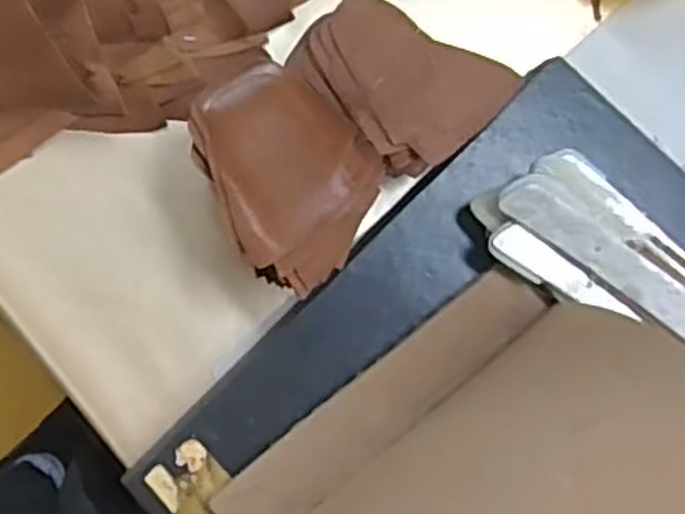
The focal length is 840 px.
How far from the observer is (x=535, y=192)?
1.289ft

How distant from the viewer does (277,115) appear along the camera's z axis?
37.5 cm

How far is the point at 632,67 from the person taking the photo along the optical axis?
1.496ft

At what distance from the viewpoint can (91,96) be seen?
415 mm

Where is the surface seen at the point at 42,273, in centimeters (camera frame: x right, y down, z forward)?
(-15.6, 0.8, 42.6)

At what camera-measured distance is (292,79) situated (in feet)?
1.239

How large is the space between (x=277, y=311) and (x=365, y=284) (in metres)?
0.050

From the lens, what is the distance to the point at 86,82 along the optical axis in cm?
41.0

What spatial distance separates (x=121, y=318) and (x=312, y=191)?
5.07 inches

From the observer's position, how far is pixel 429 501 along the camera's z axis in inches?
13.35

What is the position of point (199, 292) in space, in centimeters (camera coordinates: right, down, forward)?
(-7.5, 1.7, 43.2)

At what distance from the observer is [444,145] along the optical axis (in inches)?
15.11

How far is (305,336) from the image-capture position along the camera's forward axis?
415mm

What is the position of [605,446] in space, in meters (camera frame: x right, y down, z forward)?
(0.088, 0.062, 0.301)

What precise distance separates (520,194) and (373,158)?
0.236ft

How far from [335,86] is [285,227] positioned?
0.227 ft

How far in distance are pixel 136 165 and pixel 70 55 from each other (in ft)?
0.219

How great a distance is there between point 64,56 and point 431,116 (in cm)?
18.4

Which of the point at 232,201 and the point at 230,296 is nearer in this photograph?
the point at 232,201

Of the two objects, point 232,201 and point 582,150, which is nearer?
point 232,201
